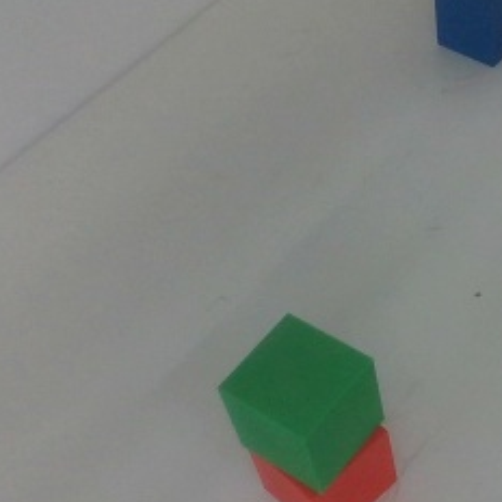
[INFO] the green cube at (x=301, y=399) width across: 0.07 meters
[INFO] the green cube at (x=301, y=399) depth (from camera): 0.42 meters
